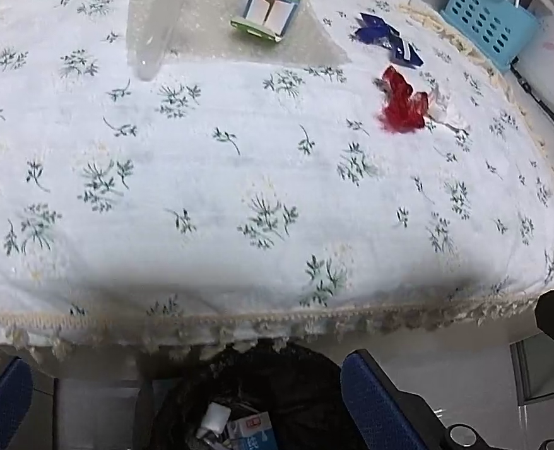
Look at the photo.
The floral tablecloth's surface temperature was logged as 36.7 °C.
<question>How far from the camera would you say the spot @ column 270, row 5 is in inches? Just the number.</question>
<answer>13.8</answer>
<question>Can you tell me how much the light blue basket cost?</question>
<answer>No, I can't tell the basket's price from what I see.</answer>
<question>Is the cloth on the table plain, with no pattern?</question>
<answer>No, it has a floral pattern.</answer>
<question>Is the blue wrapper @ column 388, row 36 further back in the scene than the red wrapper @ column 402, row 101?</question>
<answer>Yep</answer>
<question>how far away is the floral tablecloth @ column 127, row 193 from the camera in this shot
I need it in inches. Just the number.</question>
<answer>9.8</answer>
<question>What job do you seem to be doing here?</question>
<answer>I seem to be clearing rubbish off the table into a black-lined bin.</answer>
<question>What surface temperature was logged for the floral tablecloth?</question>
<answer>36.7 °C</answer>
